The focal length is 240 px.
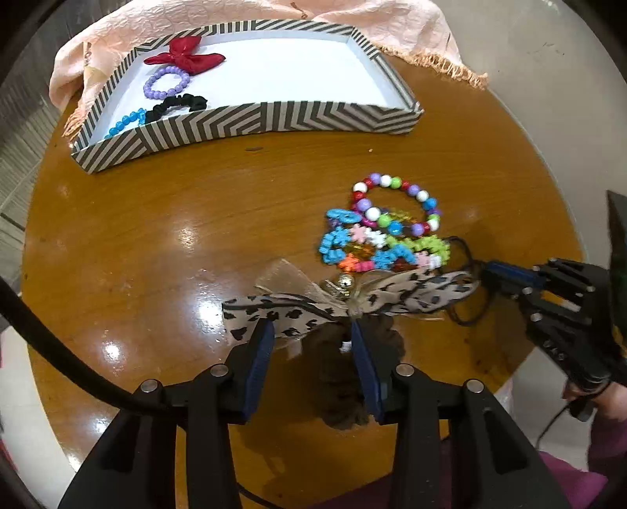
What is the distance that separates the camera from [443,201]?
7.62 inches

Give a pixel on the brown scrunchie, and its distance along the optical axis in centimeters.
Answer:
(345,384), 12.2 centimeters

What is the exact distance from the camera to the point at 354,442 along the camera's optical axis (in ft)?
0.424

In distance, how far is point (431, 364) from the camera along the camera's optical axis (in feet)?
0.498

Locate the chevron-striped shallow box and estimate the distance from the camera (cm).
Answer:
[250,117], 15.7 cm

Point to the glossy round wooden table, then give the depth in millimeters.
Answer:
(156, 219), 148 millimeters

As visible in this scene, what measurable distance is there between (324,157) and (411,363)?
0.563 ft

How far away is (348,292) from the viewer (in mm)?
147

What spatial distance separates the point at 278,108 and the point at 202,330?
16.6 centimetres

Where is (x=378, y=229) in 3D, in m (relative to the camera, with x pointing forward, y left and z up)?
(0.164, -0.045, 0.024)

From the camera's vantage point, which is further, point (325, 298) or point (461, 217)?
point (461, 217)

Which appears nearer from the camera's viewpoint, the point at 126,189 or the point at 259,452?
the point at 259,452

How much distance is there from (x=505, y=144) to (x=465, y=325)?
324mm

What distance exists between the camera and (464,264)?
0.179 meters

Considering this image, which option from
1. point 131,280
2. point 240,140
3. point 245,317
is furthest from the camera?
point 240,140

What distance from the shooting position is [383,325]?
0.140 metres

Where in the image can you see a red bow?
(183, 58)

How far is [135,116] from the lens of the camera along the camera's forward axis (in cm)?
16.1

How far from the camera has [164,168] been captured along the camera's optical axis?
16.0 cm

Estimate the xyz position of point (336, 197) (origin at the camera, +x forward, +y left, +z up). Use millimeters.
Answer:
(175, -17, 49)

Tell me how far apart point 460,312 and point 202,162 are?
0.240 meters

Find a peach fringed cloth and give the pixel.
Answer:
(392, 23)
